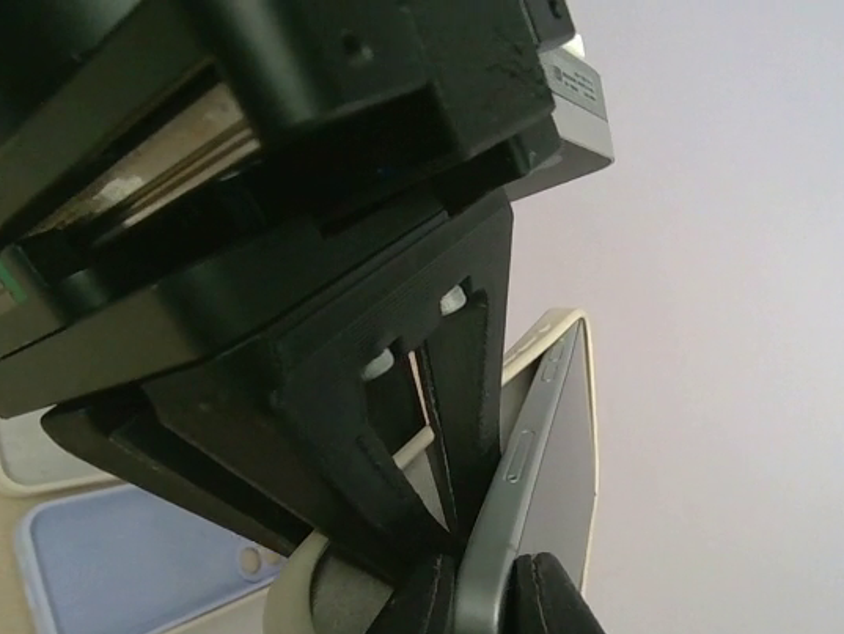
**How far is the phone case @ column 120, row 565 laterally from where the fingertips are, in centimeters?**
About 18.1 cm to the left, I think.

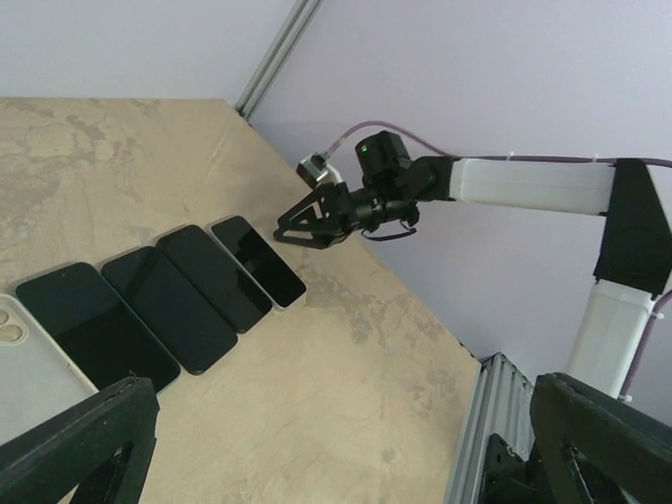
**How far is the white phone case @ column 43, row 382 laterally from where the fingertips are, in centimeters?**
About 22.9 cm to the left, I think.

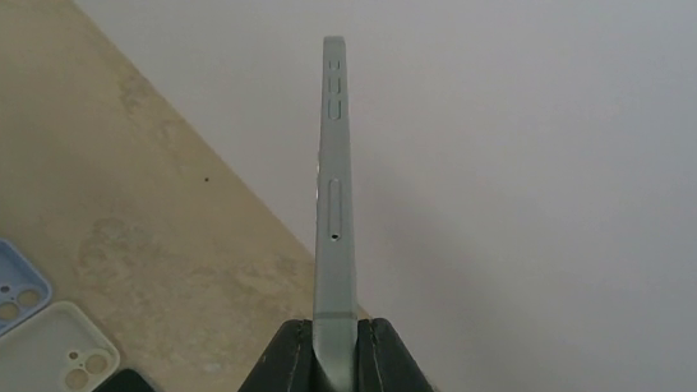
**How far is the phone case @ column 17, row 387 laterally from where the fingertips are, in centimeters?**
About 23.3 cm to the left, I think.

